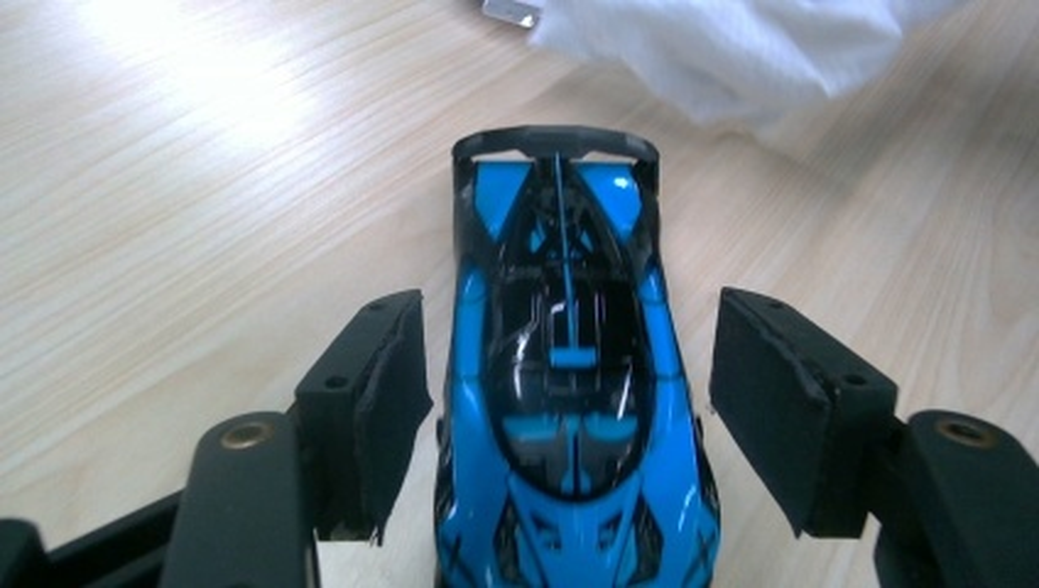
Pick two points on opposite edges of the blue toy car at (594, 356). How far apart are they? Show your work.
Physical size ≈ 6.2 cm
Opposite edges: (452, 356), (680, 356)
Apparent size = 680 − 452 = 228 px
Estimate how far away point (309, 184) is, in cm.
20.8
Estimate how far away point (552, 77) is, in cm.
25.2
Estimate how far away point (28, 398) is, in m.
0.156
